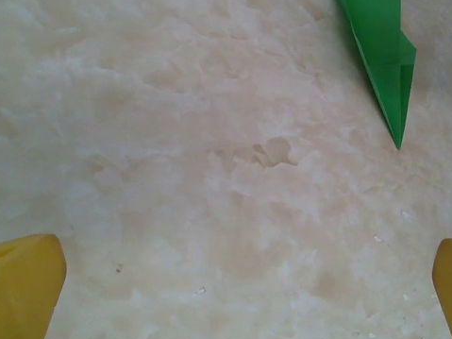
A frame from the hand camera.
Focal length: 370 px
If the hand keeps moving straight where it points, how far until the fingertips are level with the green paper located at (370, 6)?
37.6cm
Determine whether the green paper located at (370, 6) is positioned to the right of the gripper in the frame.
yes
